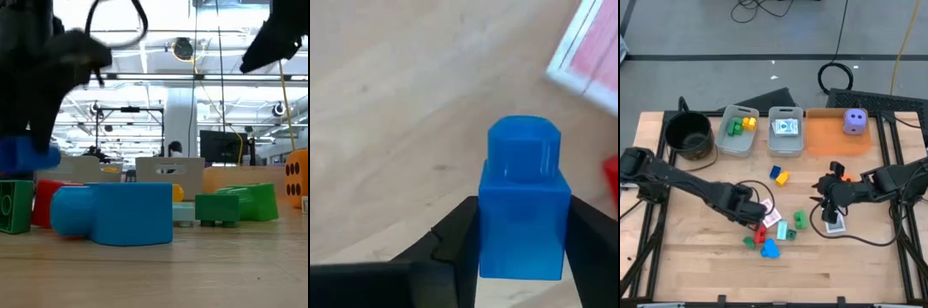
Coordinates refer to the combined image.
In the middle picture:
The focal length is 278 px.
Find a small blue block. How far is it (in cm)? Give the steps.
Position in the image: (524, 213)
Endpoints: (521, 279), (528, 116)
Span in pixels = sqrt((528 - 521)^2 + (279 - 116)^2) = 163 px
Actual span ≈ 6.1 cm
Distance from the camera = focal length * actual span / span in pixels = 278 * 6.1 / 163 = 10.4 cm
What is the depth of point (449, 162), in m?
0.17
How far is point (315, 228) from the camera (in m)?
0.18
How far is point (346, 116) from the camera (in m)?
0.16
